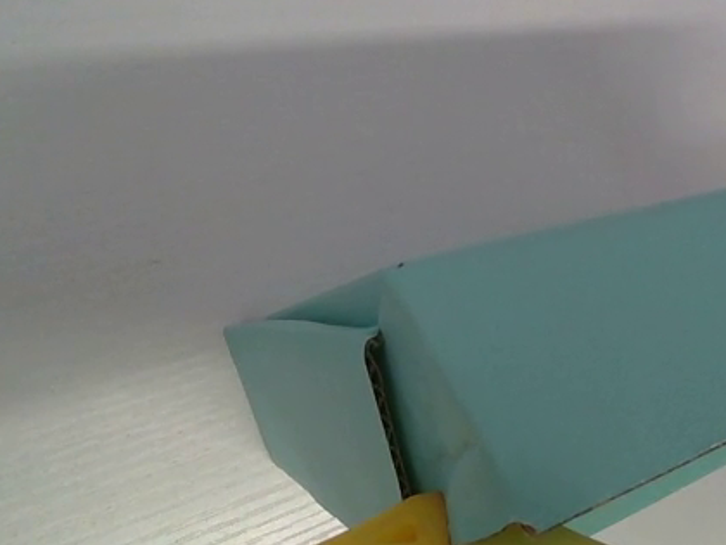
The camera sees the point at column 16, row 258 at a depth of 6.3 in.
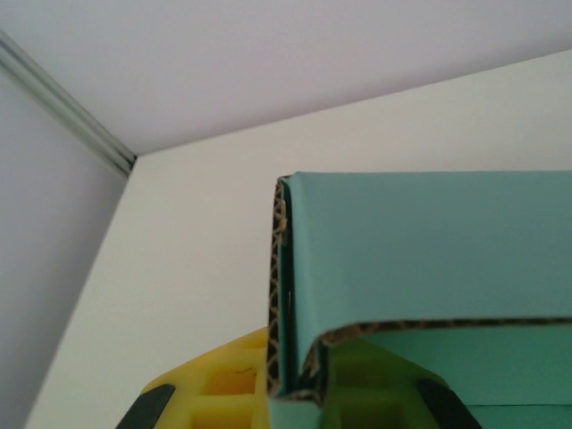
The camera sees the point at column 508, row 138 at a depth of 15.2 in.
